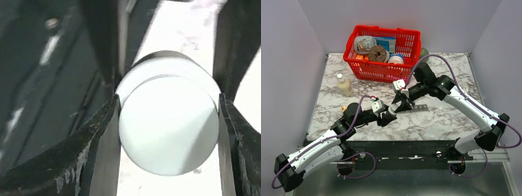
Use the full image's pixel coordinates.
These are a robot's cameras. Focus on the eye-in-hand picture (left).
Q: Give an estimate of the distance between point (59, 152) and the cap located at (167, 125).
A: ~5.2 cm
Q: Which one's nearer, point (49, 34) or the cap located at (167, 125)?
A: the cap located at (167, 125)
Q: Give an estimate of the distance between point (219, 180) and point (224, 69).
A: ~11.5 cm
Q: Order point (59, 152) and point (224, 69) by distance to the camera: which is closest?
A: point (59, 152)
Q: Tell me how far into the scene point (158, 178) sits, measured from the camera.
A: ~41.9 cm
Q: Depth estimate for point (30, 47), please.
A: ~45.5 cm
Q: For this image, determine the depth of point (18, 57).
A: ~45.4 cm
Q: Give me the range from the camera to point (219, 180).
A: ~7.2 cm
